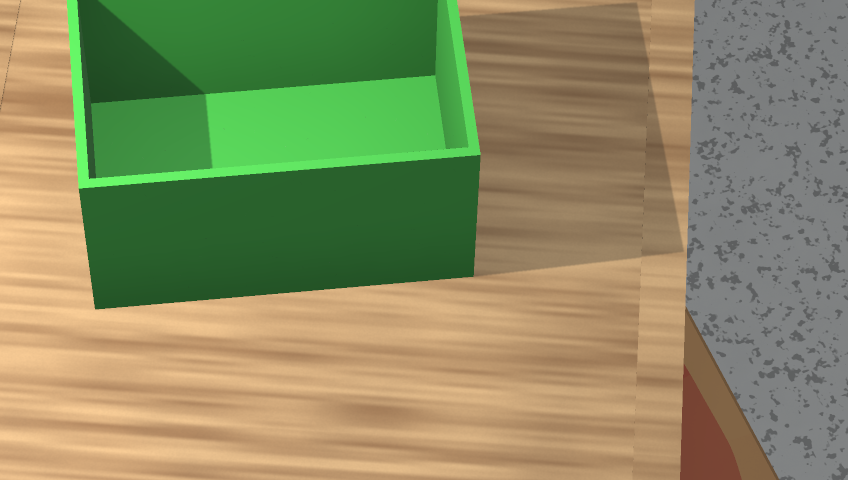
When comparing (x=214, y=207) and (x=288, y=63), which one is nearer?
(x=214, y=207)

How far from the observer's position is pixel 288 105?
108.4 centimetres

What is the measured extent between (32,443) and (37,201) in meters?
0.097

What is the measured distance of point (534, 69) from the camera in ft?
3.603

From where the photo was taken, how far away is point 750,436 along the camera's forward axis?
133.2 centimetres

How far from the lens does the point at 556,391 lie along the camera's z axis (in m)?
1.024

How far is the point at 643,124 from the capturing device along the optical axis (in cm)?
108.5

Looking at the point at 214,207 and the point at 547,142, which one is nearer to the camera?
the point at 214,207

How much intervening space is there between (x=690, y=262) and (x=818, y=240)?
0.319 feet

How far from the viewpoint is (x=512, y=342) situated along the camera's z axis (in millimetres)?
1034

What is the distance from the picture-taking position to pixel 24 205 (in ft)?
3.482

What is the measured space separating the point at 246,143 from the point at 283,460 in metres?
0.127

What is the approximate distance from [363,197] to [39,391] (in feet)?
0.420

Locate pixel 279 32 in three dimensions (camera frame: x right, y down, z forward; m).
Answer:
(-0.050, -0.072, 1.061)

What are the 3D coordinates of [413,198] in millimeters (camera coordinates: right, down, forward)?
(-3, -14, 1004)

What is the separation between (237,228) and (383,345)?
0.067 meters

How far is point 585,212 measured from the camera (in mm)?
1064

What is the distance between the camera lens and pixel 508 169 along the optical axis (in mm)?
1074

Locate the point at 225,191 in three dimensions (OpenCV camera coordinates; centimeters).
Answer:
(-6.4, -1.6, 98.9)

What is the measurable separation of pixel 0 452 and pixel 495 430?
164 mm
